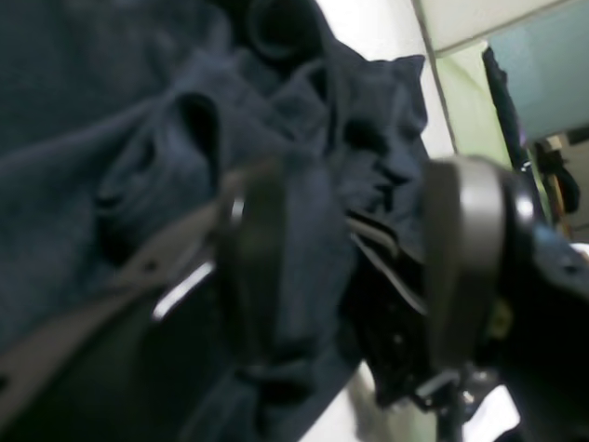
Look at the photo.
### Which sits closer to the camera, the point at (475, 14) or the point at (534, 86), in this frame?
the point at (475, 14)

### Looking at this photo, what's the depth of the point at (545, 92)?
4.7 ft

### Can you tell how far the point at (577, 64) is from the camera?
4.5 ft

### need distance the point at (545, 92) to the point at (577, 64)
0.4 ft

### Based on this photo, what's the distance between the point at (475, 14) and the point at (534, 86)?
3.3 ft

